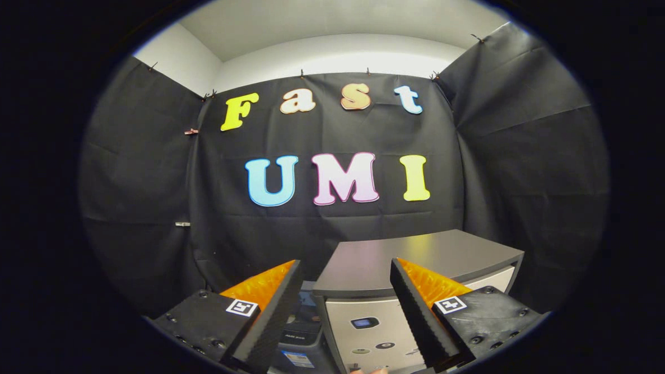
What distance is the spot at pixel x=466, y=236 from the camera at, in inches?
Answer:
Roughly 15.0 inches.
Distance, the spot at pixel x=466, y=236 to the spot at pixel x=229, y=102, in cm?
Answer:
Somewhere around 163.4 centimetres.
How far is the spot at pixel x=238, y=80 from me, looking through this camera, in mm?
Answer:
That's 1159 millimetres.
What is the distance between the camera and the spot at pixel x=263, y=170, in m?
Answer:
I'd say 1.005 metres.
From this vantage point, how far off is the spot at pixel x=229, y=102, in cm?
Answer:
109.8 centimetres, roughly.
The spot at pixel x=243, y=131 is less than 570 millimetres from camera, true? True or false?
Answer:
False.
